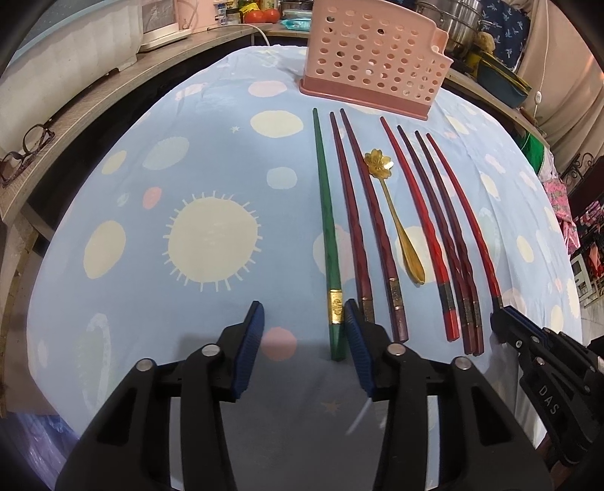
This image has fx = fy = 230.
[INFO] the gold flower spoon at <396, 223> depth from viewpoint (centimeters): 16.3
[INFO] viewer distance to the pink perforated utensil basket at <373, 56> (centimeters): 19.2
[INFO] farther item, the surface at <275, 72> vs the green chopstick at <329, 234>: surface at <275, 72>
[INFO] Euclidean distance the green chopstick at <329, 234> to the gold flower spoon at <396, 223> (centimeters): 5.4
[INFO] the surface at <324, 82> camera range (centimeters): 23.0
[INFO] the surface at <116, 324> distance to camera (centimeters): 10.6
